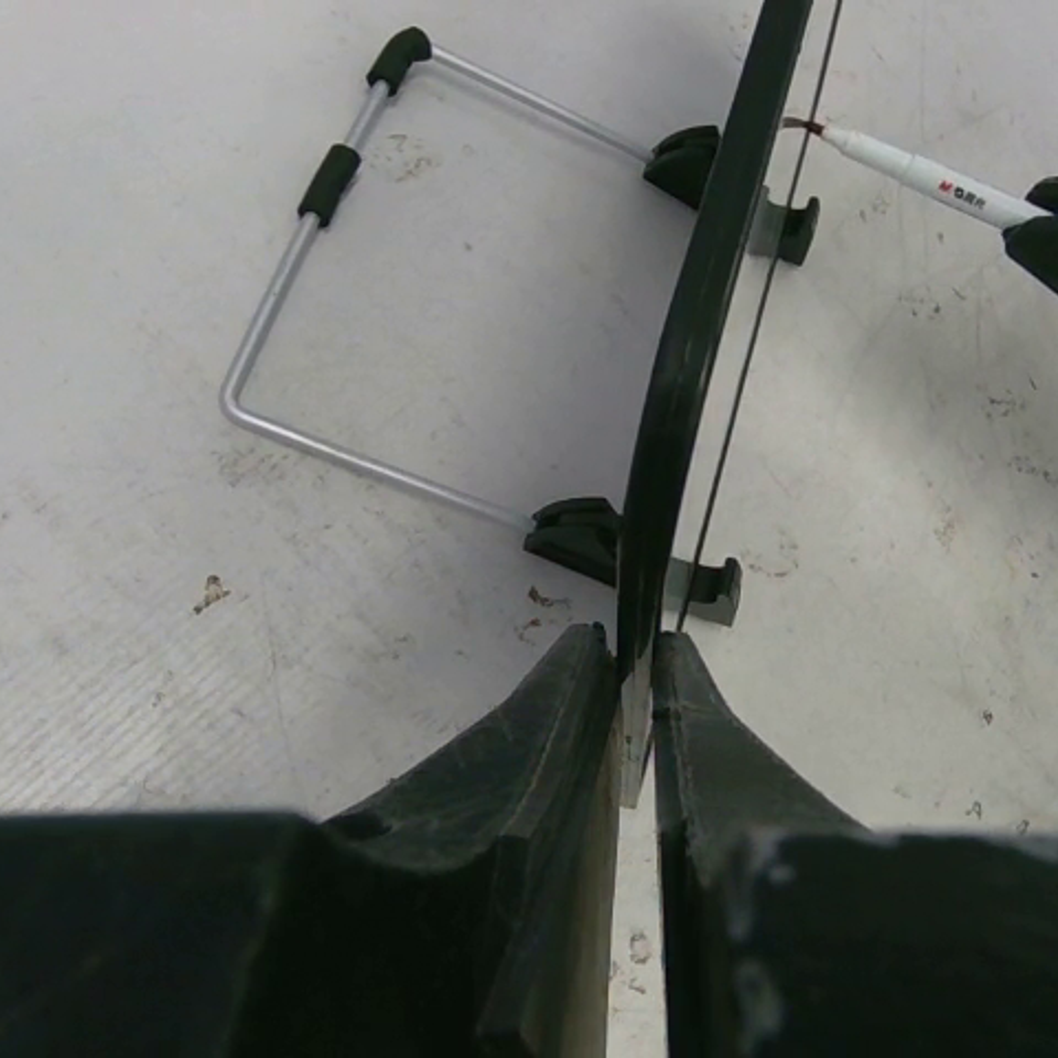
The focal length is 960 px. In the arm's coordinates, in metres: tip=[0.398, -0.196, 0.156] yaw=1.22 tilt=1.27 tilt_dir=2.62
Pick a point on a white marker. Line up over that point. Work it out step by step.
White marker: pixel (977, 199)
Going straight down, the gripper lands at: (412, 749)
Gap right in the picture ~ 0.131 m
Gap up in the picture ~ 0.162 m
Picture right, in the arm's axes = (cos(yaw), sin(yaw)) = (cos(1.22), sin(1.22)) = (0.344, 0.939)
Picture up, in the arm's axes = (-sin(yaw), cos(yaw)) = (-0.939, 0.344)
Move = gap right * picture right + gap up * picture up = 0.131 * (0.344, 0.939) + 0.162 * (-0.939, 0.344) = (-0.107, 0.179) m
Goal = tip + move = (0.398, -0.196) + (-0.107, 0.179) = (0.291, -0.017) m
Length of the move = sqrt((-0.107)**2 + 0.179**2) = 0.209 m
Already lined up (within 0.02 m)? 0.209 >= 0.02, so no
